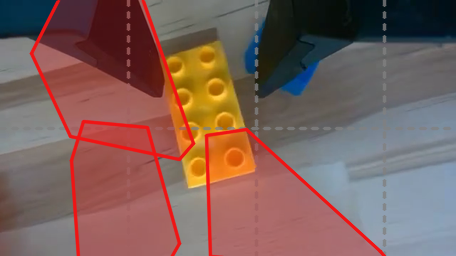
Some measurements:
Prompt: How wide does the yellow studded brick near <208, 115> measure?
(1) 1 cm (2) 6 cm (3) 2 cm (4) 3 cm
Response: 4

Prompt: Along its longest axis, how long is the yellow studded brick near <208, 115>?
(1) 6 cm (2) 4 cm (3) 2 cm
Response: 1

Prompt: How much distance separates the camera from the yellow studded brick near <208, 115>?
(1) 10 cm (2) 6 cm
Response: 1

